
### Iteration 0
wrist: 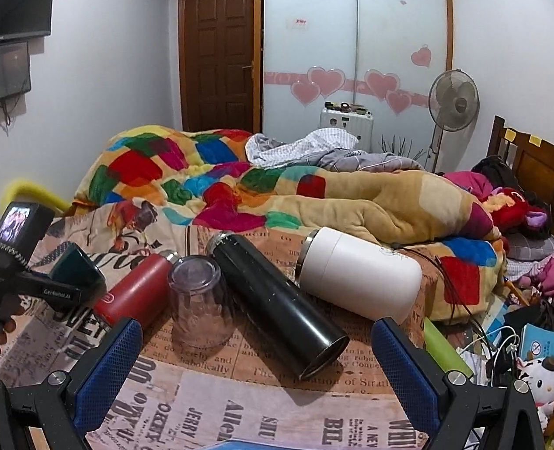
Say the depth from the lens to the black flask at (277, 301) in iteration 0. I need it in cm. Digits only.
25.3
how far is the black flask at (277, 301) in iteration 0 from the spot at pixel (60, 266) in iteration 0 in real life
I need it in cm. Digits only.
28.7

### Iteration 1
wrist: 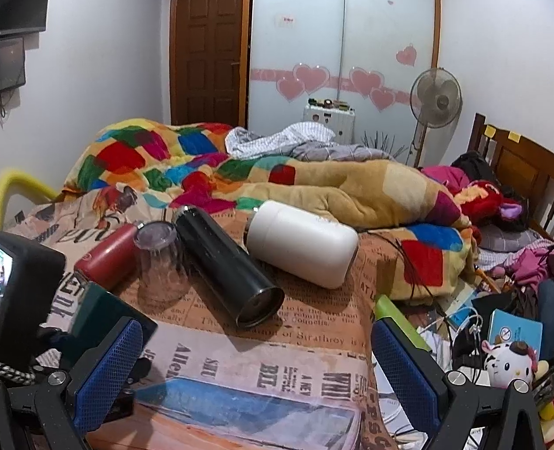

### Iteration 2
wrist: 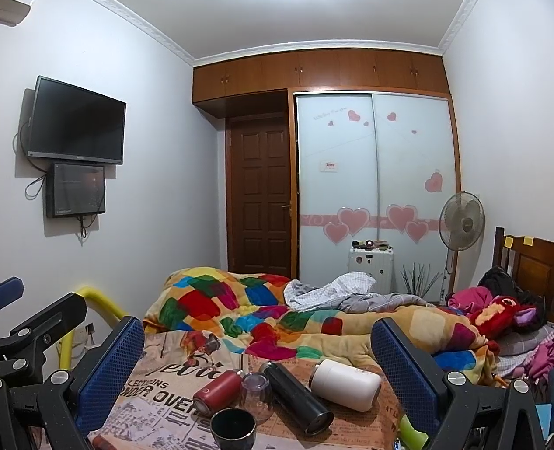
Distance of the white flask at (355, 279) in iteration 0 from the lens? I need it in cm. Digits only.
27.4
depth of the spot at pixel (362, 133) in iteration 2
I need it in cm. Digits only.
223.7
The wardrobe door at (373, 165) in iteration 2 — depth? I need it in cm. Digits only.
224.0
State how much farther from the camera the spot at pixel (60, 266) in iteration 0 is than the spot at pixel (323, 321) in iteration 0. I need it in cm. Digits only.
3.6
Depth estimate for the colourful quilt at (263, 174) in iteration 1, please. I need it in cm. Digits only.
82.9
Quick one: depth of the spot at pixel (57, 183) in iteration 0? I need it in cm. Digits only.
117.7
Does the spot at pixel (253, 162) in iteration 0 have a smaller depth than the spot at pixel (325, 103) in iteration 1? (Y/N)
Y
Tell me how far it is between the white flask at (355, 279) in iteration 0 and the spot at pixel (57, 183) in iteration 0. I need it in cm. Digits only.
165.0
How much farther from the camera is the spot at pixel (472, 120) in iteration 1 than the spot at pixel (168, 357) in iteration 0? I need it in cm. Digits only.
106.9
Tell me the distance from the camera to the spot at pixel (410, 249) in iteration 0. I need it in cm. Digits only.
57.2
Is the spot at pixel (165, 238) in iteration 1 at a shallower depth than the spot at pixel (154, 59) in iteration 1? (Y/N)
Y
